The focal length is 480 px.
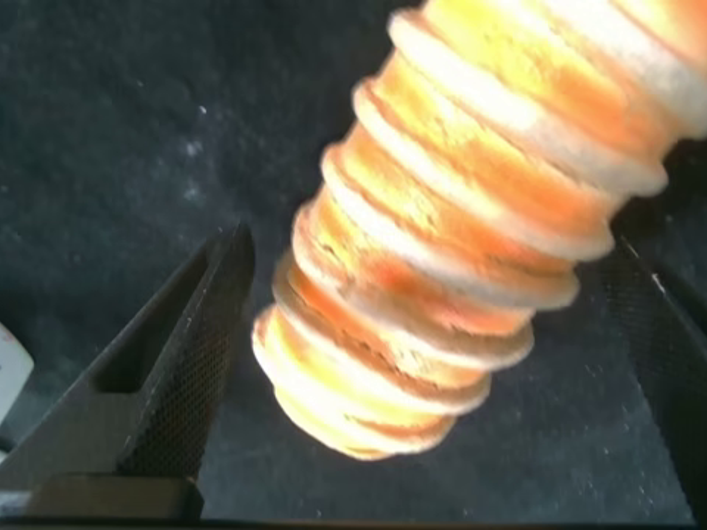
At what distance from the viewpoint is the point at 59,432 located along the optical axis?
76 millimetres

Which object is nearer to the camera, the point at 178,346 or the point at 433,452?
the point at 178,346

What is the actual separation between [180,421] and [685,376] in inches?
3.64

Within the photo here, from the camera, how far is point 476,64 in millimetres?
76

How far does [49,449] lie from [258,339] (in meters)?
0.062

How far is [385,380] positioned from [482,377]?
27 mm

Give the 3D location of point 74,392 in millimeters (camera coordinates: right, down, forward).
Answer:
(-46, 21, 82)

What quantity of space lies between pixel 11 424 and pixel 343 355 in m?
0.179

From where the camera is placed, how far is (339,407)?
11.9cm

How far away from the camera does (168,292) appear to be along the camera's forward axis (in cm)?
10.2

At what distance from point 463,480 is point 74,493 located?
0.146 metres

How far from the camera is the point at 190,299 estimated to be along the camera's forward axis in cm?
10.2

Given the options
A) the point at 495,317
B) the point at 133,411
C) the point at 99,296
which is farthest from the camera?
the point at 99,296

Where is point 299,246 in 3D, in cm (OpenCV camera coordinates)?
(-1.2, -0.4, 10.9)

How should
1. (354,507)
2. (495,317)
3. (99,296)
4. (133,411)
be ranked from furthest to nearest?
(354,507), (99,296), (495,317), (133,411)

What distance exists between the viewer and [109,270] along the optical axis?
0.498ft

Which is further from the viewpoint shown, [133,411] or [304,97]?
[304,97]

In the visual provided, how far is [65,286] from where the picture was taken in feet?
0.522

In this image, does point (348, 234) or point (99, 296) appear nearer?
point (348, 234)

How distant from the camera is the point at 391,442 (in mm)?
124

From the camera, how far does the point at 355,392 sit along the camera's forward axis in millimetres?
114

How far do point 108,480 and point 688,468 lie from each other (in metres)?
0.096

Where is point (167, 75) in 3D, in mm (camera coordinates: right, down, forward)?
(-44, -45, 117)
